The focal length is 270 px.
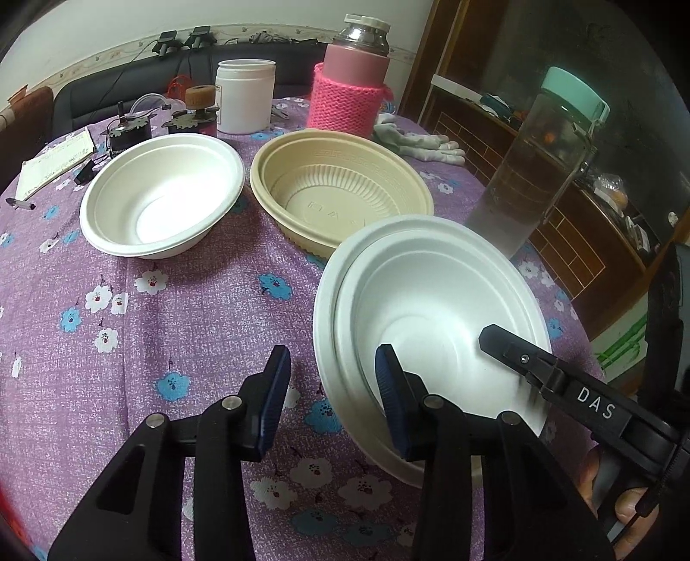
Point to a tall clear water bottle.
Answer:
[539, 164]

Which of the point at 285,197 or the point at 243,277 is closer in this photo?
the point at 243,277

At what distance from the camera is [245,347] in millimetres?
144

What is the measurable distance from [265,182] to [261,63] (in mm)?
264

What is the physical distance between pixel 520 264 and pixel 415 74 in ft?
4.754

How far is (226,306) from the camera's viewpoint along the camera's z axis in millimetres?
157

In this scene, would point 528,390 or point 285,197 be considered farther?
point 285,197

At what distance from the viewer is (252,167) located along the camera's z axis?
0.172 meters

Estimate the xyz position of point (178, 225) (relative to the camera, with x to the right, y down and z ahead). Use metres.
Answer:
(-0.121, -0.045, 0.182)

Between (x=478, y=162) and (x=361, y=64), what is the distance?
90.2cm

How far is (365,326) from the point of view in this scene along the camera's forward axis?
5.71 inches

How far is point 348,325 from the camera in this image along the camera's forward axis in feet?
0.371

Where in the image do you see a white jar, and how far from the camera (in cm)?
(245, 95), 26.9 cm

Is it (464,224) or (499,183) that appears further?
(464,224)

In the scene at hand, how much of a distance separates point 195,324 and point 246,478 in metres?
0.093

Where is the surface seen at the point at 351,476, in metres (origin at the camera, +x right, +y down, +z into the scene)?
(0.010, 0.099, 0.110)

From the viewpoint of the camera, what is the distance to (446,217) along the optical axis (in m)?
0.269

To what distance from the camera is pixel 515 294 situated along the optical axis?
145 millimetres

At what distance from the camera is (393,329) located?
0.528 feet

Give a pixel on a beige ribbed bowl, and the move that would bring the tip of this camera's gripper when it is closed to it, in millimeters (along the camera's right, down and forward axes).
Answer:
(340, 194), offset (9, -118, 114)

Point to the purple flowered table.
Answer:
(194, 302)

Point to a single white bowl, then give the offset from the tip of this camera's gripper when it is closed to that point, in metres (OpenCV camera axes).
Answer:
(160, 194), offset (-0.152, -0.113, 0.061)

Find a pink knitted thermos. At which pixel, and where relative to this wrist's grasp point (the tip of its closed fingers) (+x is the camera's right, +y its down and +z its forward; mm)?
[349,86], offset (17, -228, 80)
